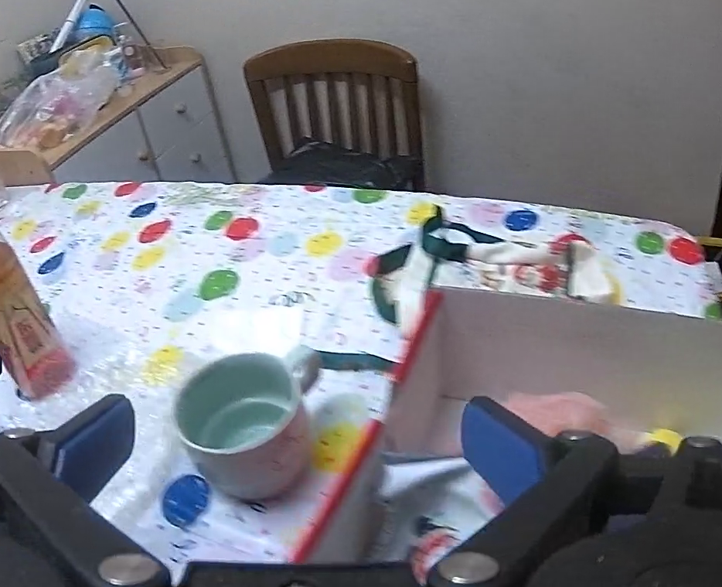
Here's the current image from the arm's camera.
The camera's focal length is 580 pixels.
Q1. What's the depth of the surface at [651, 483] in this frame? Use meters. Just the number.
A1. 0.085

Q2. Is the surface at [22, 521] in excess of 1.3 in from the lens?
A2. Yes

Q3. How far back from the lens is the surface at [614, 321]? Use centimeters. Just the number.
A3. 32.0

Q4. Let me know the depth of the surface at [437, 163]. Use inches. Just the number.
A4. 51.8

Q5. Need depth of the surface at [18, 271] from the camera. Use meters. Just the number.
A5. 0.422

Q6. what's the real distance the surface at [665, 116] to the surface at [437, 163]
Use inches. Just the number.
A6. 21.4

